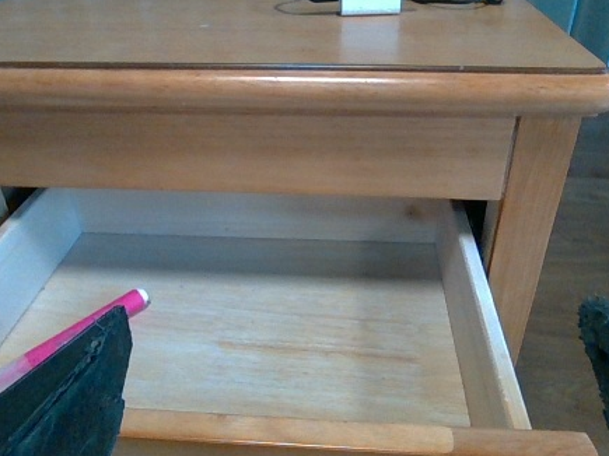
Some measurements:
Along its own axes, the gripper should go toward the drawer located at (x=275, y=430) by 2.0 centimeters to the left and 13.0 centimeters down.
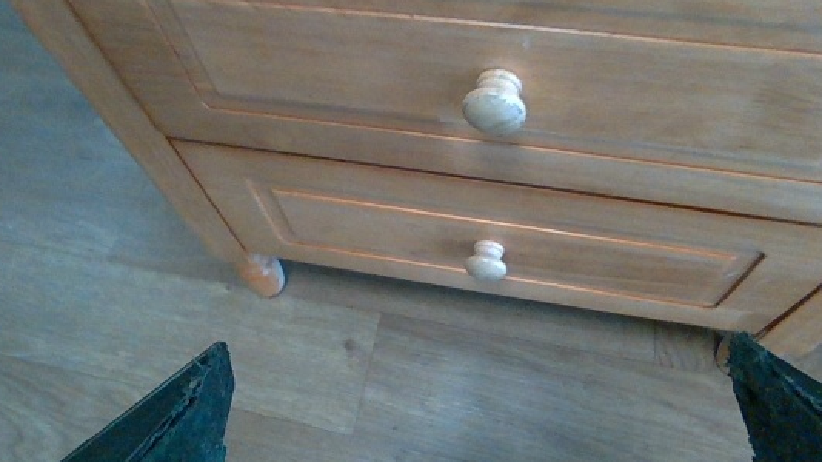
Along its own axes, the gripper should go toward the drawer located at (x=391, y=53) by 2.0 centimeters to the left and 0.5 centimeters up.
